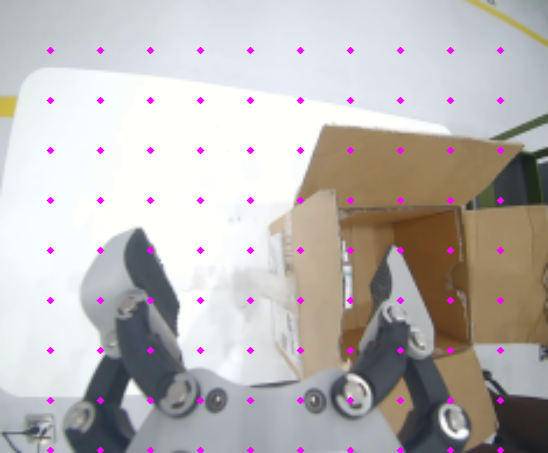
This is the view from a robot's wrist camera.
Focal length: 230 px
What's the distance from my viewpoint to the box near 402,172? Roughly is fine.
30 cm
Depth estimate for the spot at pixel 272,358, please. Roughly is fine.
44 cm
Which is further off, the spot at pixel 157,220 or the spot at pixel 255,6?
The spot at pixel 255,6
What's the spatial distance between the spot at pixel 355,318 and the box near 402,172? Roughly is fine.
32 cm
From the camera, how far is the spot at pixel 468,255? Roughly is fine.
37 cm
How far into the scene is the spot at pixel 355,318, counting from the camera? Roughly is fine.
48 cm
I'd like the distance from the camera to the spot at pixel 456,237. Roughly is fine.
39 cm
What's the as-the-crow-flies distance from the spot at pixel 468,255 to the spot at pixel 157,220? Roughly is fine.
54 cm
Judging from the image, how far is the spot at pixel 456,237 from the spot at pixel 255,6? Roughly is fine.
152 cm
